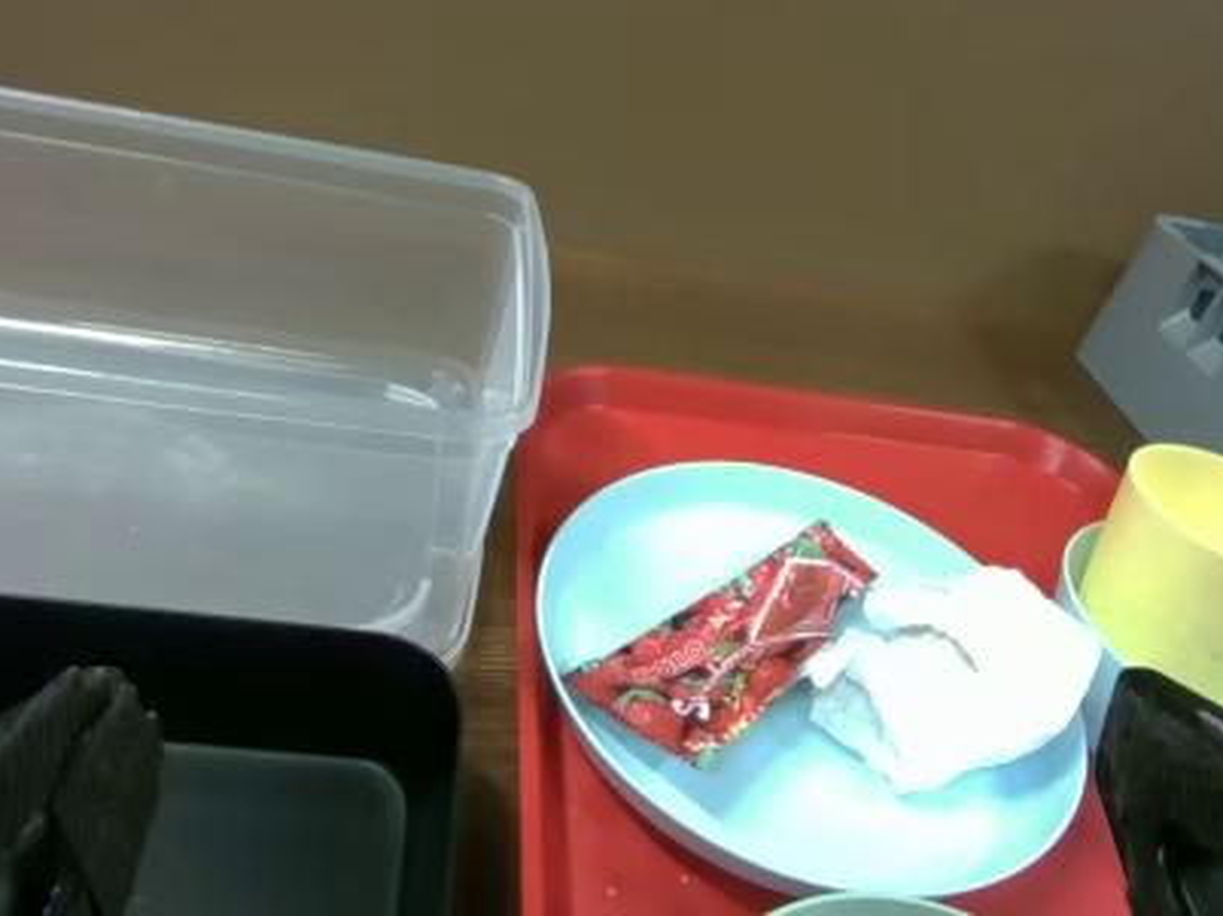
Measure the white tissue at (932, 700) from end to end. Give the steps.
Real span ≈ 7.8 cm
Endpoints: (876, 768), (1029, 583)
Apparent span = sqrt((1029 - 876)^2 + (768 - 583)^2) = 240 px
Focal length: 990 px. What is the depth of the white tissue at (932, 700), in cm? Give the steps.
Depth = focal length * real span / apparent span = 990 * 7.8 / 240 = 32.2 cm
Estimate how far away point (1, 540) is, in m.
0.314
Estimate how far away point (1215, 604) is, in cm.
30.8
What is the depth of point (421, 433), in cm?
26.0
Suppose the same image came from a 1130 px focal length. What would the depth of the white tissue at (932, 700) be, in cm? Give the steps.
Depth = focal length * real span / apparent span = 1130 * 7.8 / 240 = 36.7 cm
